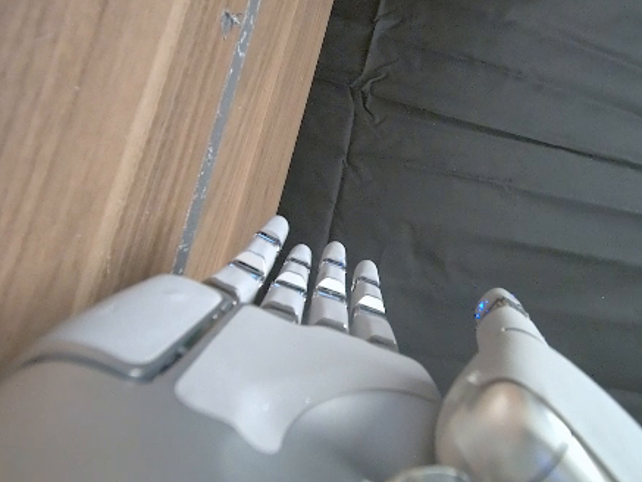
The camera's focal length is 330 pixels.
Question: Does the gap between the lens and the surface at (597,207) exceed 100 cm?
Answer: no

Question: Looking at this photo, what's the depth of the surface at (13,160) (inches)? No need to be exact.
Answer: 5 in

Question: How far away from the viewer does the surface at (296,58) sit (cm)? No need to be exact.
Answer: 41 cm

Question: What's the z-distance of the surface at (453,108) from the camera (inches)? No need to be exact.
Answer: 22 in

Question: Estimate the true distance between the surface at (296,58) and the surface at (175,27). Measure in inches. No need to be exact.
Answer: 10 in

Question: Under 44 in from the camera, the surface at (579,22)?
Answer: yes

